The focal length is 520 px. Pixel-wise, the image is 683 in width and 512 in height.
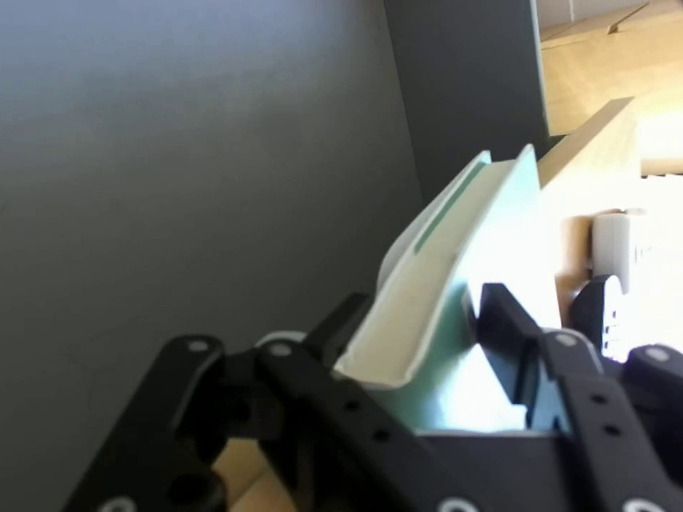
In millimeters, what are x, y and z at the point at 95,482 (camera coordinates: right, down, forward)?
(-38, 35, 80)

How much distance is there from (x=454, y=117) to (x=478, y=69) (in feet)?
0.188

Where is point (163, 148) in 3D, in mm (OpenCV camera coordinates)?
(-130, -78, 376)

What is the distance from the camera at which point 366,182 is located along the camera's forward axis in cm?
56.7

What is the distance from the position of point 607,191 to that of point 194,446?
443mm

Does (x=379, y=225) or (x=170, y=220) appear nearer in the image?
(x=170, y=220)

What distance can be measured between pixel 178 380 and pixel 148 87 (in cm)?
31.6

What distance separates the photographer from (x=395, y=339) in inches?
5.52

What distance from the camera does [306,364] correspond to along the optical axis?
0.112m

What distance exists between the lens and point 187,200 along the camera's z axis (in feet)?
1.290

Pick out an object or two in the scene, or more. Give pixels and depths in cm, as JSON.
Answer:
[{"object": "book", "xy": [427, 284], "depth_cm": 16.3}]

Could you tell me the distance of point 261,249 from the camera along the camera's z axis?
45.2 centimetres

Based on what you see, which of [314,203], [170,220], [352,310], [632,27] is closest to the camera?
[352,310]

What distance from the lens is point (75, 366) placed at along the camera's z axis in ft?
1.086

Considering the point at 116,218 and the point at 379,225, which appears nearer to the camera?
the point at 116,218

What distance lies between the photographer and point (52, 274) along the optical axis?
0.318 metres

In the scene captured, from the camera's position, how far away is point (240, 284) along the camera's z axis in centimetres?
43.5

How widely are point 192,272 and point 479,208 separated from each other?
10.24 inches
